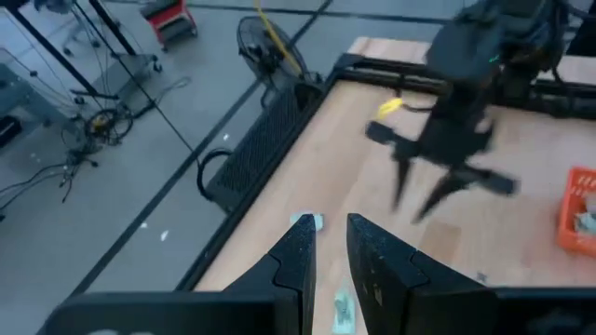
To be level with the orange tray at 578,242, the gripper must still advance 23.2 centimeters.
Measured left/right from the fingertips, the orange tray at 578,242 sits 34.4 centimeters right.
